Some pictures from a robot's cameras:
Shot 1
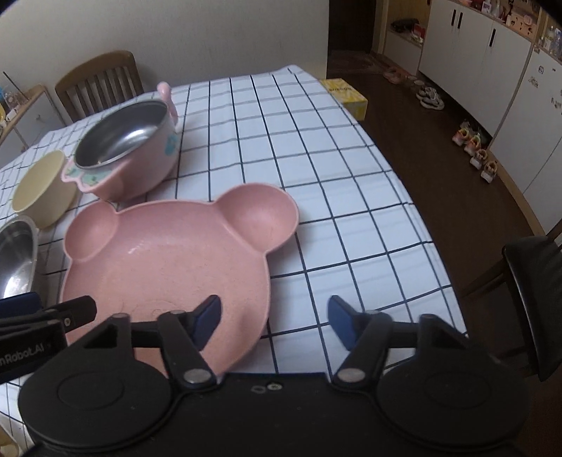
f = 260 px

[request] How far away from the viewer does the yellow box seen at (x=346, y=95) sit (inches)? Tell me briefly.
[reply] Maybe 38.1 inches.
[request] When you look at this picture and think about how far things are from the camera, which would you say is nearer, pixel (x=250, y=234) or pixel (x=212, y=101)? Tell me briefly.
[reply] Pixel (x=250, y=234).
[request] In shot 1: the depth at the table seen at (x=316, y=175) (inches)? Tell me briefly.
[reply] 10.6 inches, roughly.
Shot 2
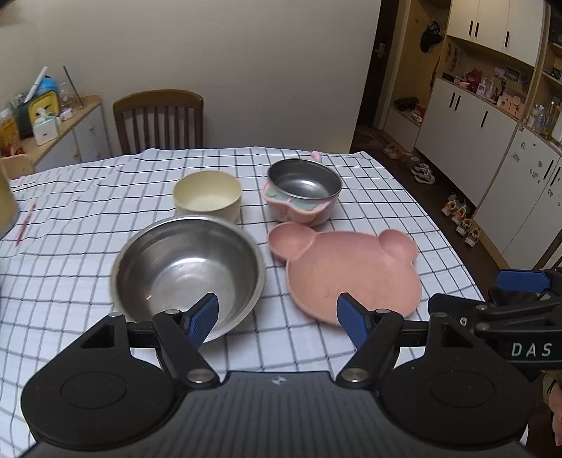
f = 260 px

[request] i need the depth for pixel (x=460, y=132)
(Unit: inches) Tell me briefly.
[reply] Maybe 66.4 inches.
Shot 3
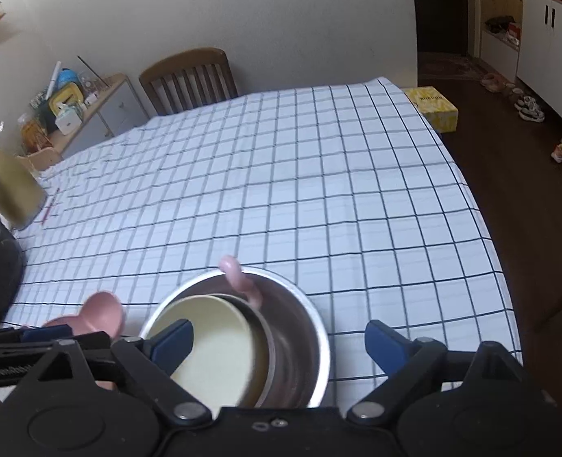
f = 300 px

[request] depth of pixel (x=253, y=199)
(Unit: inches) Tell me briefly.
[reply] 17.0 inches, roughly.
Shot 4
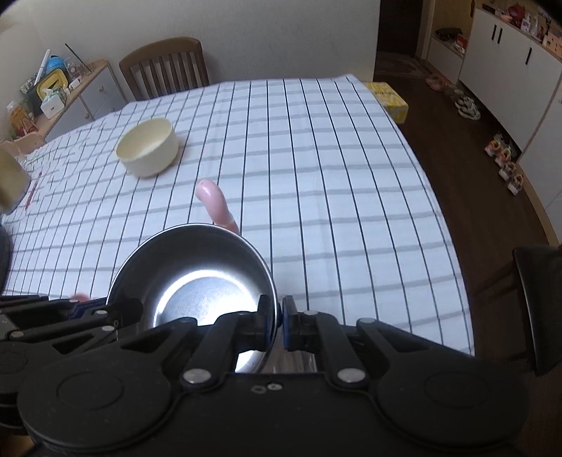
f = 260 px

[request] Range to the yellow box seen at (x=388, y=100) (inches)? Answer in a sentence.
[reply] It's about 39.7 inches away.
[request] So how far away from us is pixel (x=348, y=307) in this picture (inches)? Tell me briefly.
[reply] 10.7 inches from the camera.
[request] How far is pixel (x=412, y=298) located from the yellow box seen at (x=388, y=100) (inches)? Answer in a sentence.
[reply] I'd say 42.9 inches.
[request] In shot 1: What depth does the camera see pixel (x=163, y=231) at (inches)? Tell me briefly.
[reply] Approximately 8.9 inches.
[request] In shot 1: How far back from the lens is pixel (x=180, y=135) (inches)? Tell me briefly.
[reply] Maybe 12.8 inches.
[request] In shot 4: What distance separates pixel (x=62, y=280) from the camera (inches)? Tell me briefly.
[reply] Approximately 12.6 inches.
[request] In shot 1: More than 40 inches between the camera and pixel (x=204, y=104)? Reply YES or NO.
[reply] NO
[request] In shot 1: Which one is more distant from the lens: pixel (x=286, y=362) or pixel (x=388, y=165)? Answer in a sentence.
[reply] I think pixel (x=388, y=165).
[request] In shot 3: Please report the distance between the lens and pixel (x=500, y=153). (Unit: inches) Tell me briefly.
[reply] Approximately 53.7 inches.
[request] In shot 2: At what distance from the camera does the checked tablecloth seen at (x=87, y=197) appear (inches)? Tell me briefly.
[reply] Estimated at 17.2 inches.
